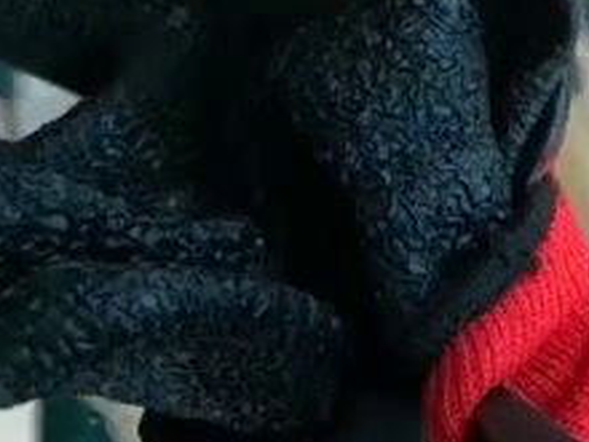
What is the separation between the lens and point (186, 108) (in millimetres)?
120

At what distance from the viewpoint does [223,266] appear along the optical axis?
111 mm

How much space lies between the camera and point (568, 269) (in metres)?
0.11

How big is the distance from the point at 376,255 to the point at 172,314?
0.03 meters

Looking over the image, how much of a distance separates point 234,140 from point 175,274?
0.02 m

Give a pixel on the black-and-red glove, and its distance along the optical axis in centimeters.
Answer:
[191,148], 12.0 centimeters

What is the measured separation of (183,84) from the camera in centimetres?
12.0

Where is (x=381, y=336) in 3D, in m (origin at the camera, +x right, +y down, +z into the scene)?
(0.011, 0.014, 0.105)

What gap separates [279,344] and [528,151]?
0.137 feet

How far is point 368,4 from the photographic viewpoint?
11.0 centimetres

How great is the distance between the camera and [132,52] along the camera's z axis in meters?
0.12

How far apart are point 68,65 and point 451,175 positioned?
5.8cm

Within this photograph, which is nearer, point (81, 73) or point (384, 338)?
point (384, 338)

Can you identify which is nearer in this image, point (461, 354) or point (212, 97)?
point (461, 354)

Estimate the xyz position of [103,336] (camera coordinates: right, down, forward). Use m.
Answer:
(-0.022, 0.013, 0.103)

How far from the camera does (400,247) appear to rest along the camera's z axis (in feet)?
0.34

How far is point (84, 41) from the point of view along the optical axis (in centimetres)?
12.6
